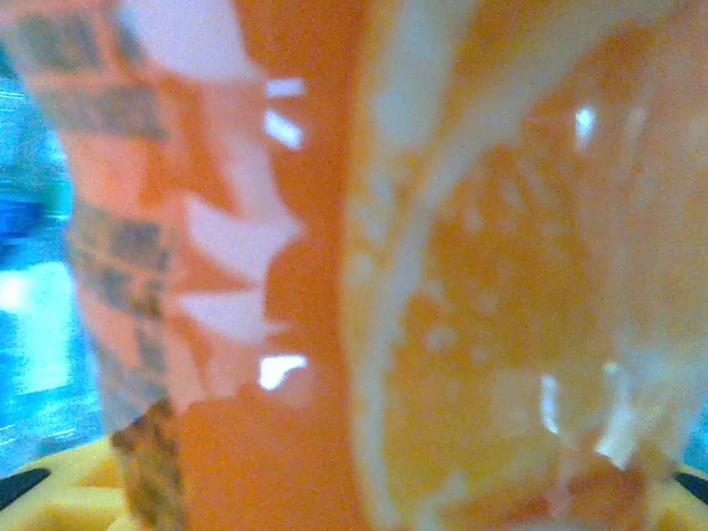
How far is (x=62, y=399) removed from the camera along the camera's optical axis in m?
0.270

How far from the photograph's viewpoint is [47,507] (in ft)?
0.182

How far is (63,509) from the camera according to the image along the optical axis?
0.057 metres

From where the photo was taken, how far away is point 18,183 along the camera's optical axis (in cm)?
27.2

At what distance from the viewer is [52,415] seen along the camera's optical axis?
0.884 ft

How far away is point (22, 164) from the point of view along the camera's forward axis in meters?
0.275

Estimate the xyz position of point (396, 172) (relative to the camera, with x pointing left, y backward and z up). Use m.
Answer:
(-0.011, -0.120, 0.025)

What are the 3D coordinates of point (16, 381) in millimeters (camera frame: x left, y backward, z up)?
(205, -256, -71)

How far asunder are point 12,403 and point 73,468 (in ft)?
0.851

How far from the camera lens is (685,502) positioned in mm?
56

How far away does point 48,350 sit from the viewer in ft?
0.866

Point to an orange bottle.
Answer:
(443,277)
